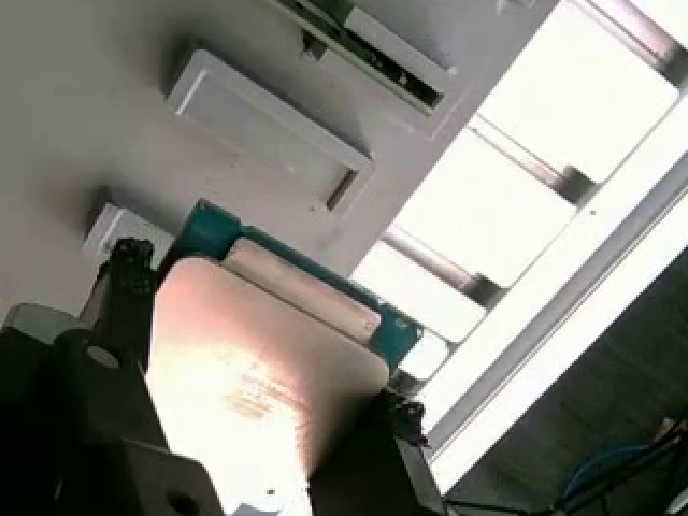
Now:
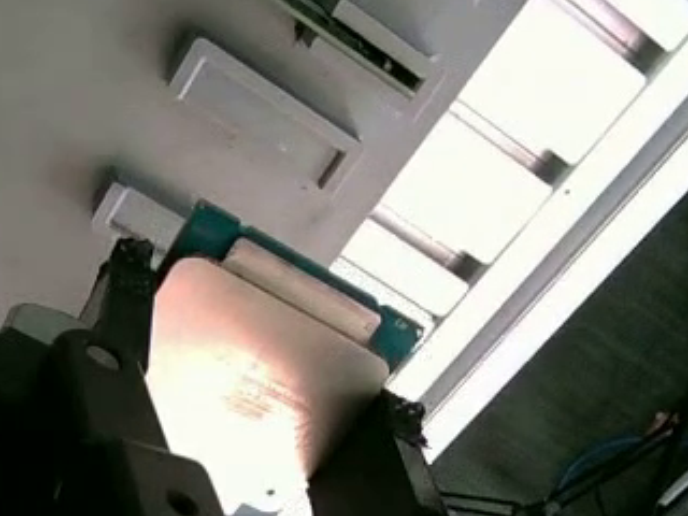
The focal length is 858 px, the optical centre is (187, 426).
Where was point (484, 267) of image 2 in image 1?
[502, 291]
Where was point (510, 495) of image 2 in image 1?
[517, 503]
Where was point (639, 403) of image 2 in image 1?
[646, 408]
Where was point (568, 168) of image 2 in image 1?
[594, 187]
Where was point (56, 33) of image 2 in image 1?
[45, 43]
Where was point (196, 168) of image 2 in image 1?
[196, 188]
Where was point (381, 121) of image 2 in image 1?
[394, 137]
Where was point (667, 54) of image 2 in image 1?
out of view
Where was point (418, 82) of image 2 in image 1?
[436, 98]
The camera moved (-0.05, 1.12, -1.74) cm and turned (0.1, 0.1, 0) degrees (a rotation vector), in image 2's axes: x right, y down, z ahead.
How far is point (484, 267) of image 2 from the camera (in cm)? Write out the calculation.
Match in image 1: (502, 291)
Lens distortion: small
Corrected for the turn = (502, 291) rotated by (-0.1, -0.1, 0) degrees = (500, 293)
Parallax in y = 293 - 267 = 26 px
Pixels from centre = 293 - 426 = -133 px
Depth = (focal length × move down - pixels from centre × move ahead) / parallax = (858 × 1.12 - (-133) × (-1.74)) / 26 = (960.96 - 231.42) / 26 = 729.54 / 26 = 28.1 cm
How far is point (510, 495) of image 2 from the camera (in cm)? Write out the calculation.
Match in image 1: (517, 503)
Lens distortion: small
Corrected for the turn = (517, 503) rotated by (-0.1, -0.1, 0) degrees = (515, 504)
Parallax in y = 504 - 495 = 9 px, too small to triangulate
Depth by eye ≈ 138.6 cm
